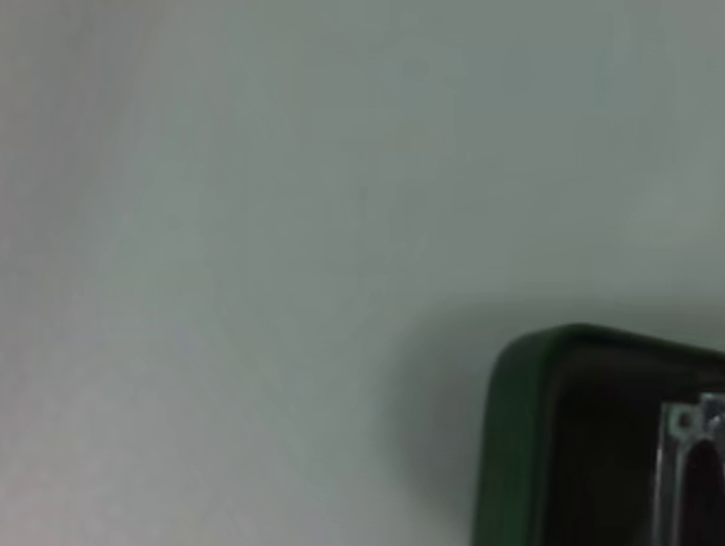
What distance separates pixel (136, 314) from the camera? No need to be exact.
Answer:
22 cm
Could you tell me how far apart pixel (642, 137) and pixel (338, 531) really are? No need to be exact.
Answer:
9 cm
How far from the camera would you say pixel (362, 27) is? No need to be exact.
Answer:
24 cm
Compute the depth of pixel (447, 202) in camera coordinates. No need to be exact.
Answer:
23 cm
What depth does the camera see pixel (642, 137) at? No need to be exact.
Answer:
25 cm
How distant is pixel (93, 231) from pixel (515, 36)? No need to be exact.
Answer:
8 cm
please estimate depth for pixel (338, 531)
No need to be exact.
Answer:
22 cm
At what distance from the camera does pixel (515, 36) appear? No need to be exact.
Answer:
24 cm
